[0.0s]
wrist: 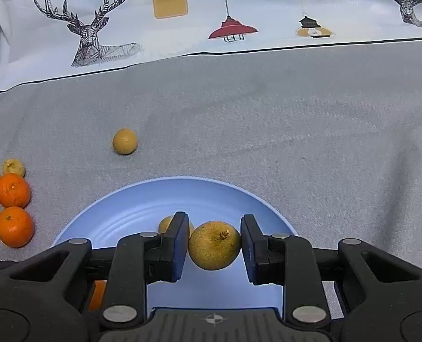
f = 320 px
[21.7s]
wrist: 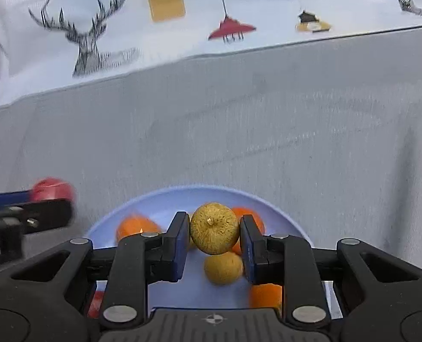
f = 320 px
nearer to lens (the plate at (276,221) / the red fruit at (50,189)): The red fruit
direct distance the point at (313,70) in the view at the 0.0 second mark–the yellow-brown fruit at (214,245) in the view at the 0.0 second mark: 0.354 metres
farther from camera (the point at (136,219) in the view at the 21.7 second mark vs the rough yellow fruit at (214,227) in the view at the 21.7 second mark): The point at (136,219) in the view at the 21.7 second mark
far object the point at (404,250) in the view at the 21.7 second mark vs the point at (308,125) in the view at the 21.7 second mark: The point at (308,125) in the view at the 21.7 second mark
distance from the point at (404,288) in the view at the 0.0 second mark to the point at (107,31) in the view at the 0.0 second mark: 0.585 metres
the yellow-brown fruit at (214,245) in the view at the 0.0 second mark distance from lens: 0.132 metres
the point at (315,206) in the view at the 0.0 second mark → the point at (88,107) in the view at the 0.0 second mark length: 0.305 metres
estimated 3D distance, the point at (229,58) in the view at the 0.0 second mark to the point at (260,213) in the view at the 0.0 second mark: 0.279 metres
